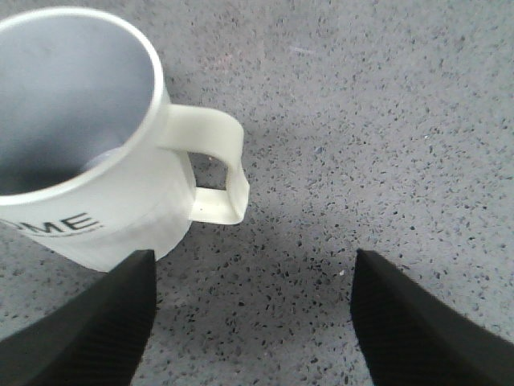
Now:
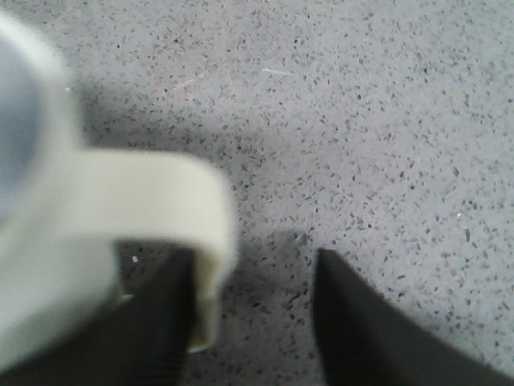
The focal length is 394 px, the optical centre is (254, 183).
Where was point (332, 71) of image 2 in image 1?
[345, 42]
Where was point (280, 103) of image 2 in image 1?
[307, 64]
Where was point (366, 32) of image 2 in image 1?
[372, 14]
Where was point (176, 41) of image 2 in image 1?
[232, 20]
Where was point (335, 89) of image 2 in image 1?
[346, 55]
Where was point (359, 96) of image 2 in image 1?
[363, 60]
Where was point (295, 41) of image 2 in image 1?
[319, 20]
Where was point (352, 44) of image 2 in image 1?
[361, 22]
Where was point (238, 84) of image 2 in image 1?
[277, 51]
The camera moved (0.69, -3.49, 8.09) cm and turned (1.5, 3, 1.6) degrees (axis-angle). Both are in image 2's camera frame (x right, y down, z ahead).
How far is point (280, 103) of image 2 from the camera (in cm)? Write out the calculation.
Match in image 1: (307, 64)
Lens distortion: small
With the camera's turn undone = (307, 64) rotated by (-1.5, -3, -1.6) degrees = (283, 75)
Shift in y = 75 − 103 = -28 px
Pixels from centre = 75 − 183 = -108 px
Depth = (focal length × move down − pixels from centre × move ahead) / shift = (394 × (-3.49) − (-108) × 8.09) / (-28) = (-1375.06 − (-873.72)) / (-28) = -501.34 / (-28) = 17.9 cm
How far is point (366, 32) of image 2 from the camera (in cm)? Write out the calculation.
Match in image 1: (372, 14)
Lens distortion: small
With the camera's turn undone = (372, 14) rotated by (-1.5, -3, -1.6) degrees = (344, 25)
Shift in x = 344 − 366 = -22 px
Pixels from centre = 344 − 254 = 90 px
Depth = (focal length × move right − pixels from centre × move ahead) / shift = (394 × 0.69 − 90 × 8.09) / (-22) = (271.86 − 728.1) / (-22) = -456.24 / (-22) = 20.7 cm
